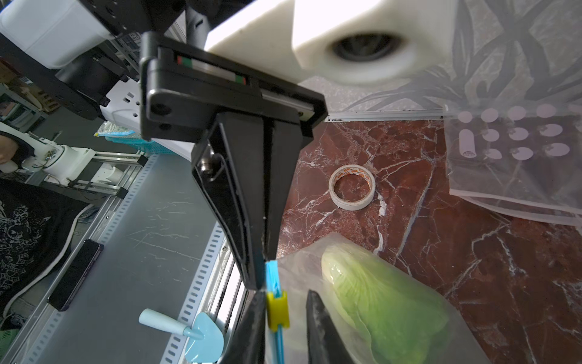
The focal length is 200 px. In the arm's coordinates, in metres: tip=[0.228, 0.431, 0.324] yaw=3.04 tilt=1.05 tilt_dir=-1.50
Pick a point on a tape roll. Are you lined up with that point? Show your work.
Tape roll: pixel (350, 168)
Going straight down, the gripper lands at: (285, 300)
Gap right in the image ≈ 0.064 m
Gap up in the image ≈ 0.262 m
Image right, in the arm's axes = (cos(yaw), sin(yaw)) = (cos(3.04), sin(3.04)) = (-0.995, 0.101)
Image up, in the arm's axes = (-sin(yaw), cos(yaw)) = (-0.101, -0.995)
Move = gap right × image right + gap up × image up = 0.064 × (-0.995, 0.101) + 0.262 × (-0.101, -0.995) = (-0.090, -0.254) m
Goal = tip + move = (0.228, 0.431) + (-0.090, -0.254) = (0.138, 0.177) m
Length of the move = √((-0.090)² + (-0.254)²) = 0.269 m
Lined up (within 0.02 m)? 0.269 ≥ 0.02, so no
